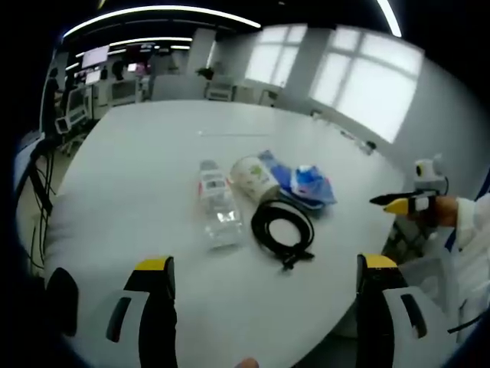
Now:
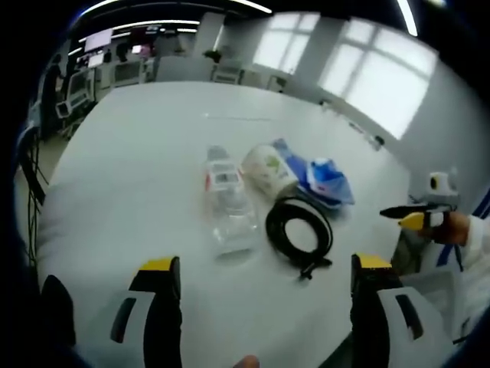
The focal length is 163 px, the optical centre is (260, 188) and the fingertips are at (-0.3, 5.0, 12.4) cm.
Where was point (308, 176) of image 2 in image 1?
[291, 182]
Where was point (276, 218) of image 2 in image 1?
[261, 219]
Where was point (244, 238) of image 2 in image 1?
[232, 234]
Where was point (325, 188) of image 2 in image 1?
[305, 190]
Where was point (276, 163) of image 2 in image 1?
[258, 171]
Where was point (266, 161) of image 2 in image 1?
[250, 170]
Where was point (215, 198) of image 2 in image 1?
[207, 202]
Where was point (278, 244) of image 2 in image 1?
[262, 240]
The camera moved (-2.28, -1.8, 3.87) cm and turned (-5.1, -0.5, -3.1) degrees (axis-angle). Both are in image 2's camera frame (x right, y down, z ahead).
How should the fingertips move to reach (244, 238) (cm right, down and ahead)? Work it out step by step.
Same point in image 1: (232, 234)
Lens distortion: small
Corrected for the turn = (232, 234) rotated by (5.1, 0.5, 3.1) degrees = (232, 217)
Disparity in y = 217 - 238 = -21 px
Pixels from centre = 217 - 188 = 29 px
Depth = (focal length * move down - pixels from centre * move ahead) / disparity = (163 * (-1.8) - 29 * 3.87) / (-21) = (-293.4 - 112.23) / (-21) = -405.63 / (-21) = 19.3 cm
Right of the camera = (x - centre x) * depth / focal length = (244 - 260) * 19.3 / 163 = -1.9 cm
Down from the camera = (y - centre y) * depth / focal length = (238 - 188) * 19.3 / 163 = 5.9 cm
From the fingertips = (right, down, depth) - fingertips = (-1.9, 5.9, 19.3) - (-0.3, 5.0, 12.4) = (-1.6, 0.9, 6.9) cm
Between the fingers? no
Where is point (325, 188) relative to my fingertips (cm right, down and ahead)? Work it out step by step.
Same point in image 1: (305, 190)
Lens distortion: too large to triangulate
Estimated depth ~ 27.5 cm
Right of the camera ~ 11.4 cm
Down from the camera ~ -0.1 cm
From the fingertips = (right, down, depth) - fingertips = (11.4, -0.1, 27.5) - (-0.3, 5.0, 12.4) = (11.7, -5.1, 15.1) cm
Between the fingers? no
